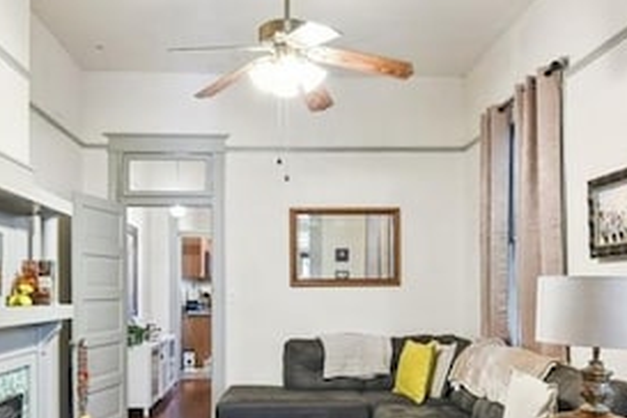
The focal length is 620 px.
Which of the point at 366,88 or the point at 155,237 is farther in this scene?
the point at 155,237

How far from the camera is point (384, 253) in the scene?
5.79m

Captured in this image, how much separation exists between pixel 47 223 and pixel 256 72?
1595 mm

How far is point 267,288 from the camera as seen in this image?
222 inches

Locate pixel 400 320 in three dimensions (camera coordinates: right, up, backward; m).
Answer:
(0.80, -1.06, -5.70)

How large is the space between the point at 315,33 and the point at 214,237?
9.71 ft

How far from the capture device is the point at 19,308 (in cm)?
279

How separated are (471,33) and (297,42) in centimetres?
239

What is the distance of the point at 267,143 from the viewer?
5.79 metres

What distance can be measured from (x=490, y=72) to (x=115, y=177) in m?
3.33

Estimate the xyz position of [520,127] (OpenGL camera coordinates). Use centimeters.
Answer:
(140, 52, -443)

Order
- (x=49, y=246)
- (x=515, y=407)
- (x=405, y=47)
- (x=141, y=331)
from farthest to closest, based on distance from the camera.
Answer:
(x=141, y=331) > (x=405, y=47) > (x=49, y=246) > (x=515, y=407)

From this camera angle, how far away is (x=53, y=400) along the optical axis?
180 inches

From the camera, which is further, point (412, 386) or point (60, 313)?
point (412, 386)

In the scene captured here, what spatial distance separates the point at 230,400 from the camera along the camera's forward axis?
455cm

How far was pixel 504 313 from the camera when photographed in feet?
15.1

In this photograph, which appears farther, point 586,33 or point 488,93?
point 488,93

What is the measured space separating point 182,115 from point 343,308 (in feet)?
7.50

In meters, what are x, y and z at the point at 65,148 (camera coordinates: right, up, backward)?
(-2.07, 0.47, -5.15)

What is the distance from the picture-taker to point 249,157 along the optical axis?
18.9 feet

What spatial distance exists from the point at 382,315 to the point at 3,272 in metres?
3.43

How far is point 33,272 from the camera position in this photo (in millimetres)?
3194

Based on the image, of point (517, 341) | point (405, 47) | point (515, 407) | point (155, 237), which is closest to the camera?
point (515, 407)
